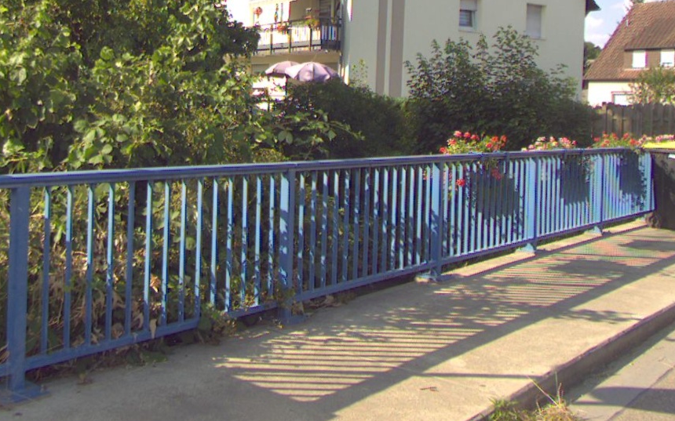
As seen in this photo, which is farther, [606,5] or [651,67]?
[651,67]

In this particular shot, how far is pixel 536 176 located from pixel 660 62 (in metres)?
46.7

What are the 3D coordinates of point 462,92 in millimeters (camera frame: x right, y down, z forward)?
(3069, -2880, 20519)

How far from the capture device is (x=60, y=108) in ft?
18.3

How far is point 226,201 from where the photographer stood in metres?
5.46

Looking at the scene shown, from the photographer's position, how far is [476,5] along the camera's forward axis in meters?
31.5

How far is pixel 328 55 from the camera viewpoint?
30.0m

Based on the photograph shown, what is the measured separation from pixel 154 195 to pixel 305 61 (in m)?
23.0

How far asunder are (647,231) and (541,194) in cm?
258

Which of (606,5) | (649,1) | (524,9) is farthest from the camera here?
(649,1)

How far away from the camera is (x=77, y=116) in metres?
5.34

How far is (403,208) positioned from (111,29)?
717cm

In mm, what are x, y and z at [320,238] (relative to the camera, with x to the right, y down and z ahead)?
(-429, 606, 18271)

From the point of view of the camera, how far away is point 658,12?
57.8 meters

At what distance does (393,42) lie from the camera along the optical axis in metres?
28.5

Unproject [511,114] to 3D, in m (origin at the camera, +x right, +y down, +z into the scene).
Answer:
(4.05, -2.25, 19.87)

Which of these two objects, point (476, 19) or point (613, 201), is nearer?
point (613, 201)

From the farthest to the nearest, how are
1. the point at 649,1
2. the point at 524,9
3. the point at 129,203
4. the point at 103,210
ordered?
the point at 649,1, the point at 524,9, the point at 103,210, the point at 129,203

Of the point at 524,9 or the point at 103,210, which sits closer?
the point at 103,210

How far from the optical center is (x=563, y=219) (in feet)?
30.1

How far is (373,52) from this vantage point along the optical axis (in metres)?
28.0

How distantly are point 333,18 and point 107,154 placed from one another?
26.1 m

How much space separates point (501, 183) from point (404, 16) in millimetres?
21879
